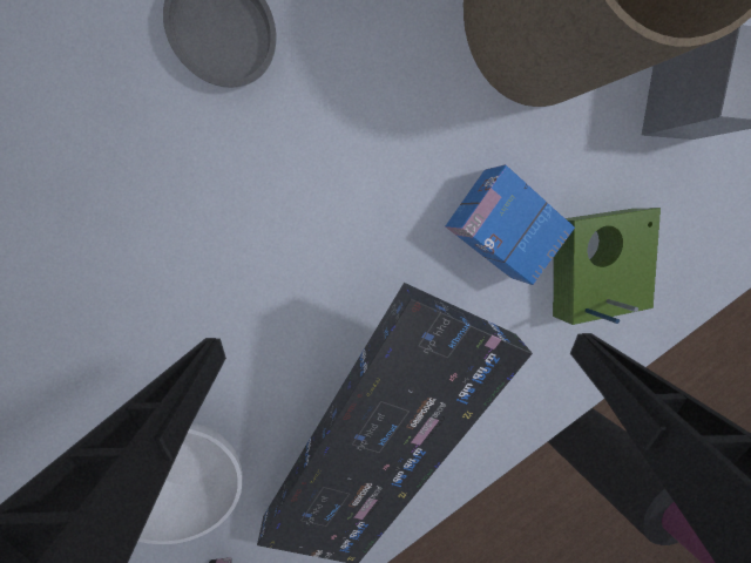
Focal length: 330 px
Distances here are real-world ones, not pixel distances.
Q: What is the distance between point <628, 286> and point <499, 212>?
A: About 151 mm
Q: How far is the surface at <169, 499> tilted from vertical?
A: About 51°
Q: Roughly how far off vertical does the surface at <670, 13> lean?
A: About 1°
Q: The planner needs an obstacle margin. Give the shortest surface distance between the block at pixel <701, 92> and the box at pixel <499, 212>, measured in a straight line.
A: About 115 mm
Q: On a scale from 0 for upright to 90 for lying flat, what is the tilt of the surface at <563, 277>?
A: About 0°
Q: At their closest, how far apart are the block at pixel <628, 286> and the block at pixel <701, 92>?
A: About 63 mm
